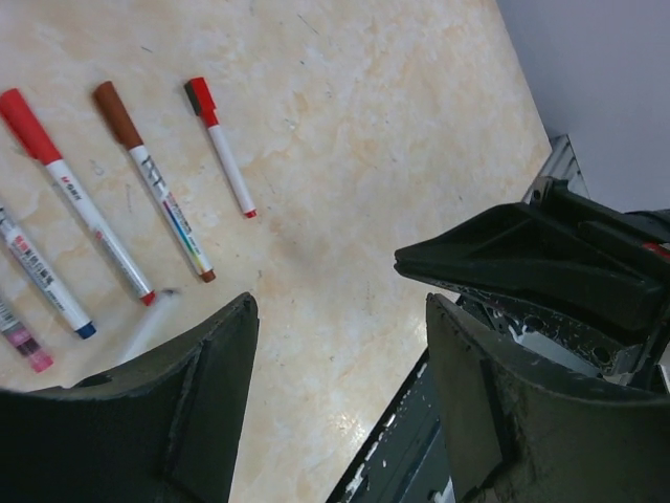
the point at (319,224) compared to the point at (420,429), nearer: the point at (319,224)
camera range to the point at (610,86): 62.4 cm
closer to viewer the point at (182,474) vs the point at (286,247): the point at (182,474)
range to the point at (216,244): 29.8 cm
